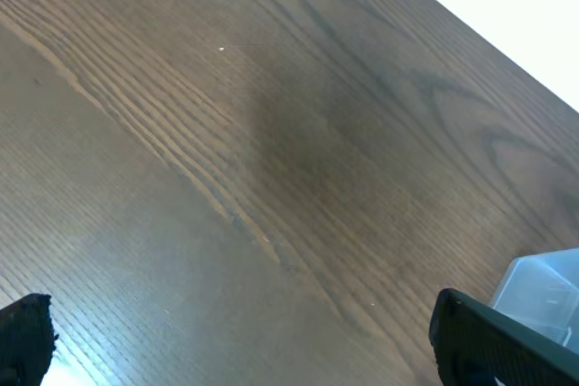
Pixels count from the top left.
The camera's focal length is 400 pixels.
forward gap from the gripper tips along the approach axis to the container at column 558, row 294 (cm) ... 22.3
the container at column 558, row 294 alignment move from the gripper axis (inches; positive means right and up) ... 12.5, -8.0
